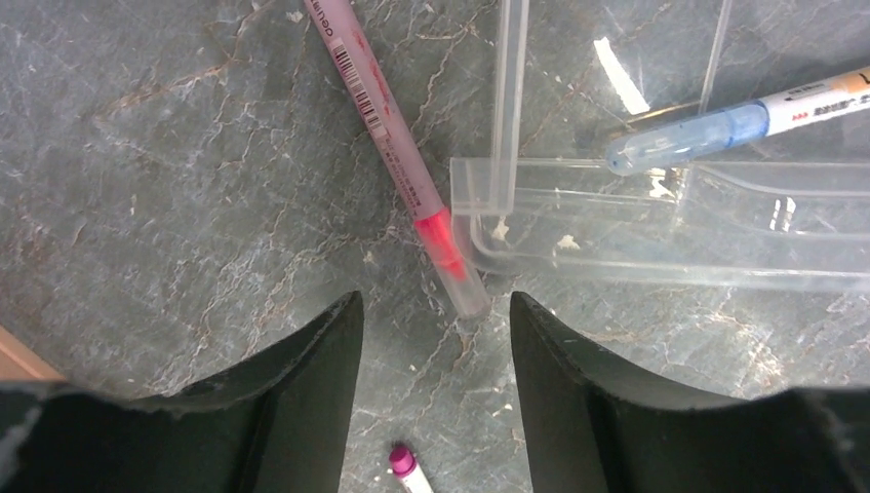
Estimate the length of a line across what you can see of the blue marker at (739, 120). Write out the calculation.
Actual size ≈ 1.1 cm
Endpoints: (735, 106), (745, 143)
Apparent size = sqrt((745 - 735)^2 + (143 - 106)^2) = 38 px
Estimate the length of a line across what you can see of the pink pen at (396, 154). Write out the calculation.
Actual size ≈ 1.1 cm
Endpoints: (383, 161), (415, 146)
Apparent size = sqrt((415 - 383)^2 + (161 - 146)^2) = 35 px
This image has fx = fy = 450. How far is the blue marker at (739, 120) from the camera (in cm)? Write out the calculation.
Depth = focal length * actual size / apparent size = 450 * 1.1 / 38 = 13.0 cm
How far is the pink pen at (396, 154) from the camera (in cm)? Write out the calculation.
Depth = focal length * actual size / apparent size = 450 * 1.1 / 35 = 14.1 cm
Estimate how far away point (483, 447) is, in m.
0.188
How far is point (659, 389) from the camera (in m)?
0.072
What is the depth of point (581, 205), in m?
0.151
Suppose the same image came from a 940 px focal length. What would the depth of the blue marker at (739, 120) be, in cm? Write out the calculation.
Depth = focal length * actual size / apparent size = 940 * 1.1 / 38 = 27.2 cm
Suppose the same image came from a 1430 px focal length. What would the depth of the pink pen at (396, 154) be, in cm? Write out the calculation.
Depth = focal length * actual size / apparent size = 1430 * 1.1 / 35 = 44.9 cm
